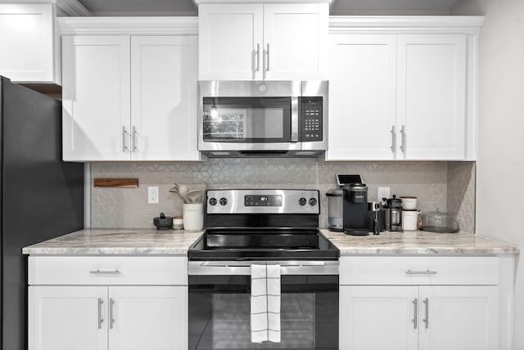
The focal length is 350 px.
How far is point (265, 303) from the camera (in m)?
1.810
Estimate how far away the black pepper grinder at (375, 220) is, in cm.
228.1
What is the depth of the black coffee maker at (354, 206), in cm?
230.7
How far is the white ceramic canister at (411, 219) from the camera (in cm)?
242.2
